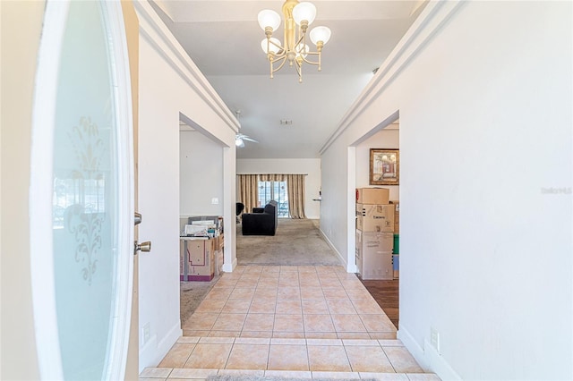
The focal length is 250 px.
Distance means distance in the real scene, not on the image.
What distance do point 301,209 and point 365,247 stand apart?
670cm

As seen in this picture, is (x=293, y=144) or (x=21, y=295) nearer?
(x=21, y=295)

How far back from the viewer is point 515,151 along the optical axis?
1.02 metres

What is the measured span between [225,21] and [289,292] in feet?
10.2

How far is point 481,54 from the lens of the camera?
3.94ft

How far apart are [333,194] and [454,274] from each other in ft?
12.4

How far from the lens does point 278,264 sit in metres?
4.18

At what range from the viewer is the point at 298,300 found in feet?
9.45

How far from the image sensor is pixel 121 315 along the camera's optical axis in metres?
0.87

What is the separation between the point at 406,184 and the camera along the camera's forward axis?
199 cm

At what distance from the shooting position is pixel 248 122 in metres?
6.75

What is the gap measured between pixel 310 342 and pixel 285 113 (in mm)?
5243

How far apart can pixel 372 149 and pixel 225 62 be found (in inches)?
102

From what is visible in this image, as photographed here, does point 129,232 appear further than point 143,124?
No

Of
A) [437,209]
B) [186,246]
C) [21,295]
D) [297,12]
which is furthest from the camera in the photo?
[186,246]

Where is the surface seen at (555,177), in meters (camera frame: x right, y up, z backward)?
(0.93, 0.04, -0.87)

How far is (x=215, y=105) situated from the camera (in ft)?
9.69

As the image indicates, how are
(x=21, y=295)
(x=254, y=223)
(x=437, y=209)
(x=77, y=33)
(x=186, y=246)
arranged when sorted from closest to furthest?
(x=21, y=295), (x=77, y=33), (x=437, y=209), (x=186, y=246), (x=254, y=223)

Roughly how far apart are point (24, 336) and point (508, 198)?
1.59m

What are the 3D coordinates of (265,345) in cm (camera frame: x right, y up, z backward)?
(-16, -119, -192)

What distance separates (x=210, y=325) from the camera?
237 centimetres

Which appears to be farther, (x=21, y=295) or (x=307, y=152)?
(x=307, y=152)

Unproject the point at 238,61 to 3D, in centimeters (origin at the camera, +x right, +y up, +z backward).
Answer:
(-67, 180, -351)
